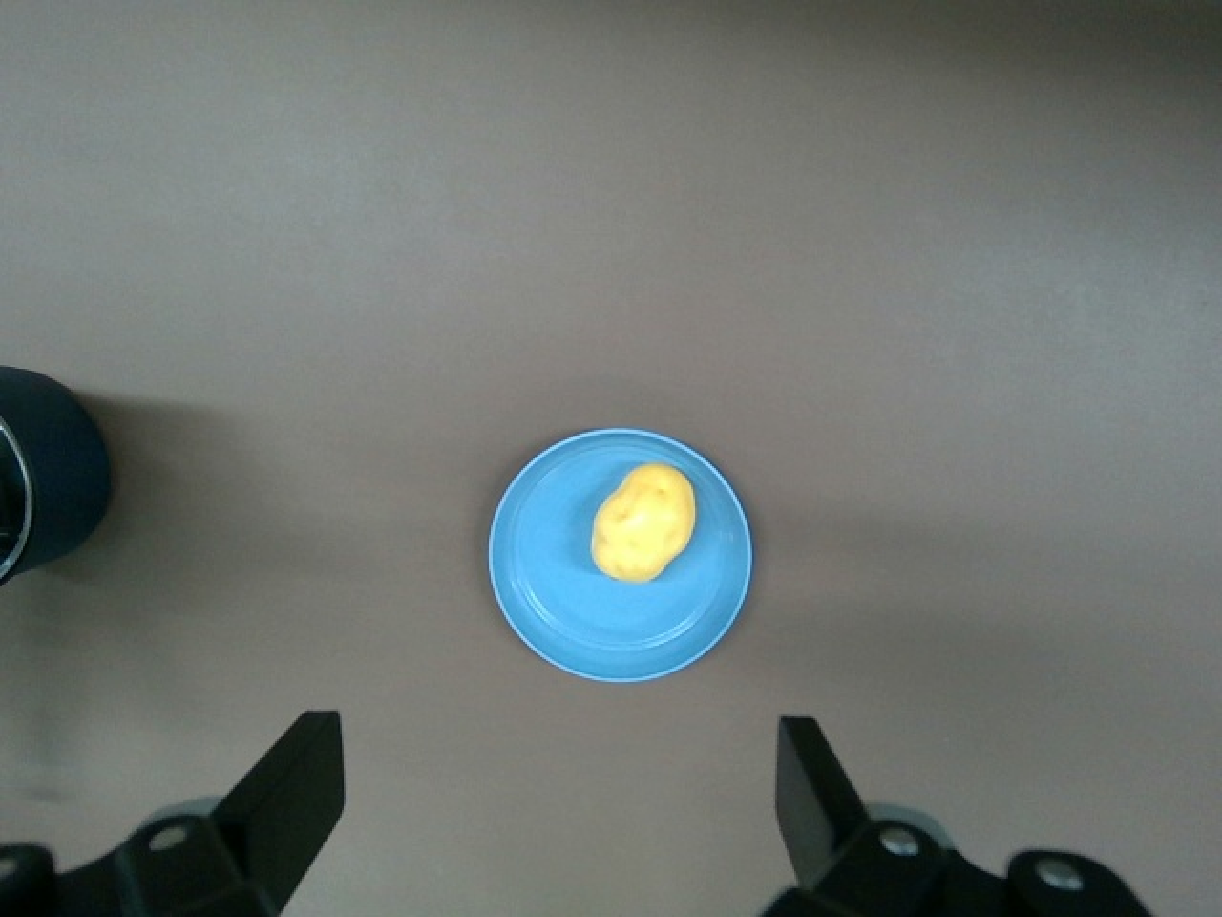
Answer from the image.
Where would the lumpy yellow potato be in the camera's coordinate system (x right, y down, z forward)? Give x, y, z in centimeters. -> [2.1, 4.2, 52.4]
